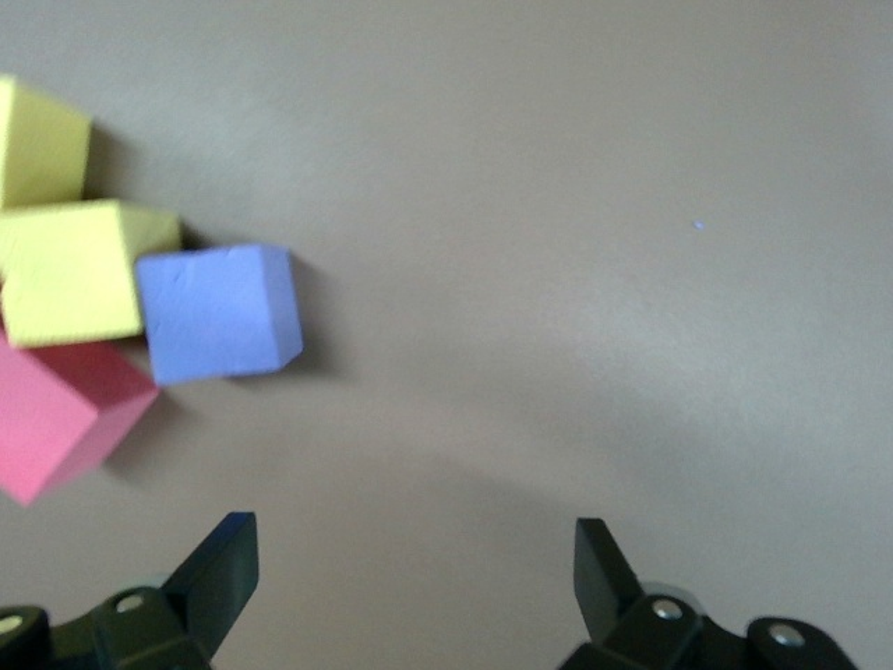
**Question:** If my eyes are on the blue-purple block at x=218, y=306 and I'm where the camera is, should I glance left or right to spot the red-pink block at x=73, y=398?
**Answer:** left

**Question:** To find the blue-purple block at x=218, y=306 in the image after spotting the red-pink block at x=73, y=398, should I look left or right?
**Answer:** right

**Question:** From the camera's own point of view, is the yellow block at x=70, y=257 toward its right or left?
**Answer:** left

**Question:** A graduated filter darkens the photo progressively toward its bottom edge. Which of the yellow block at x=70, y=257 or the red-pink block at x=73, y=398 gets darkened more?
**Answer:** the red-pink block

